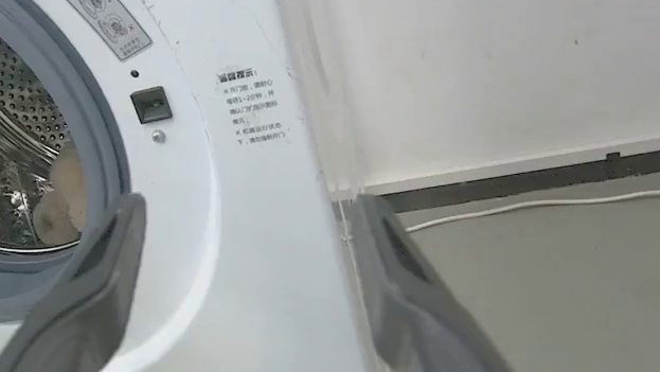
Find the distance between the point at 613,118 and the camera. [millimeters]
883
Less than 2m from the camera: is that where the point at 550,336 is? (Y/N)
Y
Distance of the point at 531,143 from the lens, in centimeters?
90.8
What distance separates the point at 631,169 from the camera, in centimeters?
91.8
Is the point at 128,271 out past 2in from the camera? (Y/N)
Y
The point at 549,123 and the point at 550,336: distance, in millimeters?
346
